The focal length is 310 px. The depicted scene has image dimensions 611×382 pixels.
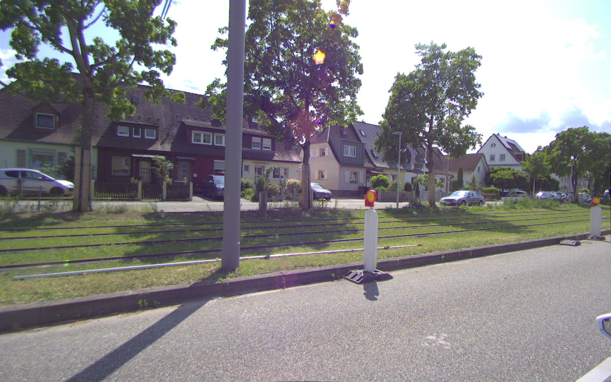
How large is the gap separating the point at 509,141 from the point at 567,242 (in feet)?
233

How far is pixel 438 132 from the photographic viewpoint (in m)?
24.3

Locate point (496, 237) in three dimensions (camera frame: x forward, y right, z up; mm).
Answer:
(9863, 5943, -1326)

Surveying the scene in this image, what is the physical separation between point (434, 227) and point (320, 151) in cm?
2687

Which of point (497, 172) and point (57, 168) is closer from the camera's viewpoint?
point (57, 168)

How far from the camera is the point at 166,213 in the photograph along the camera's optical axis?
40.3 feet

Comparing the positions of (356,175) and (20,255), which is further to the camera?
(356,175)

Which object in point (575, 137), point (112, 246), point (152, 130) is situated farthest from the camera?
point (575, 137)

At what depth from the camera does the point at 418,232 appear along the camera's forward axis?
35.3ft

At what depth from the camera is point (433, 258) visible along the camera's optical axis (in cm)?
708

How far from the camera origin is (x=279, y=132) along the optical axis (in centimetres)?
1662

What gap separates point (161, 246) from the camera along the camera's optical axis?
7127 millimetres

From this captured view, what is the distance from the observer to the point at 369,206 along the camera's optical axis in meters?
5.58

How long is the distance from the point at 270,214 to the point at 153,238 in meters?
6.43

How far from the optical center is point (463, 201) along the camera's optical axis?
83.1 ft

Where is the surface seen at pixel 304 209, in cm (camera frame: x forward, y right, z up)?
(1628, -18, -80)

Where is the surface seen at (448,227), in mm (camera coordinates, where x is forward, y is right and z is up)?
(12431, 5599, -1307)

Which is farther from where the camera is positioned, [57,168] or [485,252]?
[57,168]

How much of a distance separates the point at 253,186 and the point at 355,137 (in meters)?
18.4

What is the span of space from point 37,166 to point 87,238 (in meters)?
19.7

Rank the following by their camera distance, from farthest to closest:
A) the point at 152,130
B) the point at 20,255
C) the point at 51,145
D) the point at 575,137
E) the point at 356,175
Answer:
the point at 575,137 → the point at 356,175 → the point at 152,130 → the point at 51,145 → the point at 20,255

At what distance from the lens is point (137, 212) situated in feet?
39.6

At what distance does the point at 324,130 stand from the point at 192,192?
18481 millimetres
